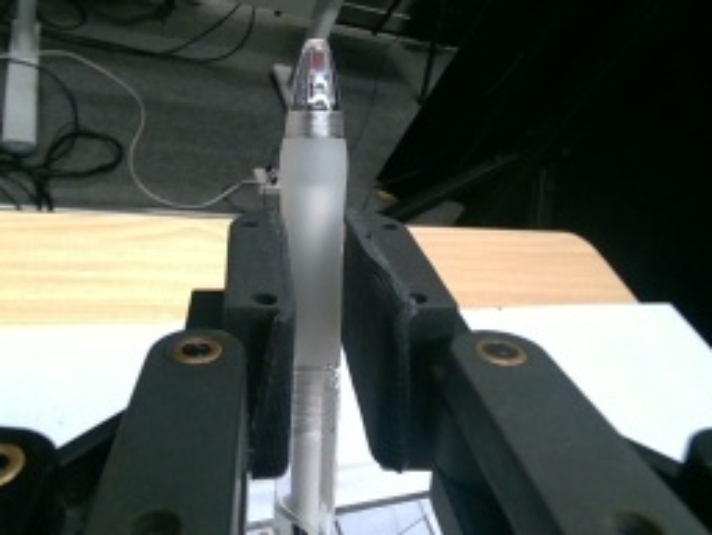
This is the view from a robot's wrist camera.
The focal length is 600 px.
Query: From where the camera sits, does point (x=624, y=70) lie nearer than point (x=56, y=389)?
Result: no
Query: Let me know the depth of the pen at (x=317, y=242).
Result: 3.8 inches
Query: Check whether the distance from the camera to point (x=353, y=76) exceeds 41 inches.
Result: yes
